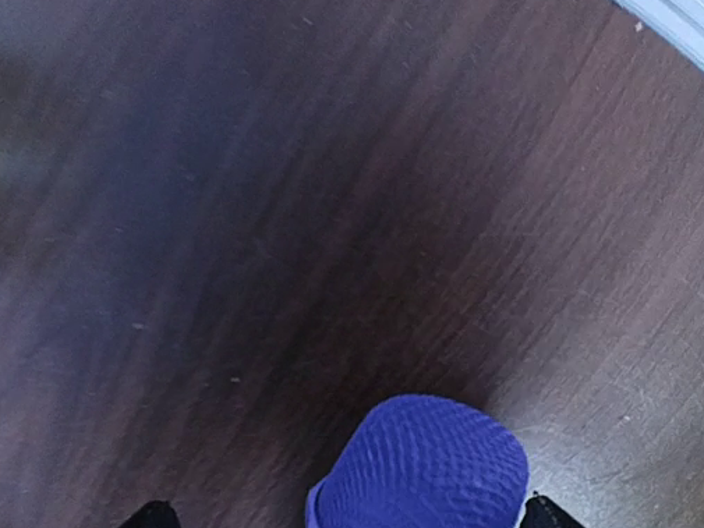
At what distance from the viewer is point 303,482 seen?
0.130 m

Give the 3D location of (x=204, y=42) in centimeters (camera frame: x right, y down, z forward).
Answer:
(-4.4, -6.7, 12.6)

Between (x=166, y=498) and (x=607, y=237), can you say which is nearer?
(x=607, y=237)

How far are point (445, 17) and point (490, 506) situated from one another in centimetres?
12.2

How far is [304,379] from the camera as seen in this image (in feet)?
0.420

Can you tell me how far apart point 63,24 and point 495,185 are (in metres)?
0.156

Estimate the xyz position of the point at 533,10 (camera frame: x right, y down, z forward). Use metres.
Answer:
(0.051, -0.072, 0.114)

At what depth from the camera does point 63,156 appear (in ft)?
0.443

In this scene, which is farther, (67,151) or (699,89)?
(67,151)

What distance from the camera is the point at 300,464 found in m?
0.130

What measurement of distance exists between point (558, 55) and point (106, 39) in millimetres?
140

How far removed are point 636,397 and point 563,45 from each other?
0.102 m

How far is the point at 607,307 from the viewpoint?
0.116 m

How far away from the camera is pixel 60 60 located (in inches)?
5.27

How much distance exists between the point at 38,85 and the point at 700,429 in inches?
9.85

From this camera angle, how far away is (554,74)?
0.375ft

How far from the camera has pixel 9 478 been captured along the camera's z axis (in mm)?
149

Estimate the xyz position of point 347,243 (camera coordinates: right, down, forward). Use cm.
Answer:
(-0.1, -0.5, 12.4)

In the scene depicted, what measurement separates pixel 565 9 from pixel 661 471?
0.464 feet

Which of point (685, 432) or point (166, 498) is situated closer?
point (685, 432)

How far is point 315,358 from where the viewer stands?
127 mm
